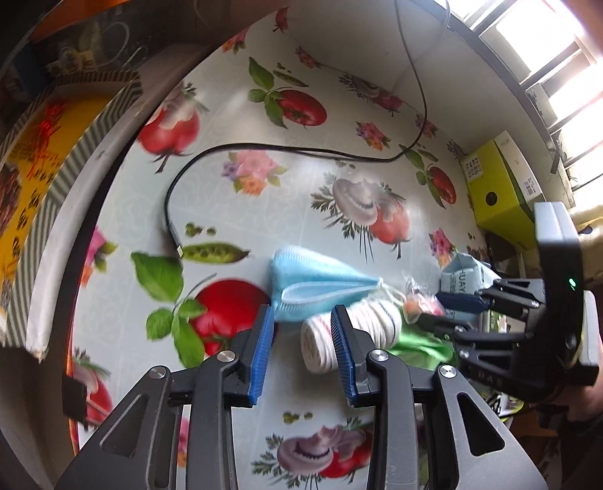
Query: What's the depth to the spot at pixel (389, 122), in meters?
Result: Roughly 0.308 meters.
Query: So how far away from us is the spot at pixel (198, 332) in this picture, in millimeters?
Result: Close to 155 millimeters.
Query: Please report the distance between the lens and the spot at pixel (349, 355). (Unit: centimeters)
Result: 8.1 centimeters or so.
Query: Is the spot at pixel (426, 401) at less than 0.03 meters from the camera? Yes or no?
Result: No.
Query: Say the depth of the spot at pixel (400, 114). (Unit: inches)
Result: Maybe 12.9 inches.
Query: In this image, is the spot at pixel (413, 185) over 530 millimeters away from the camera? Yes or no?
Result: No.
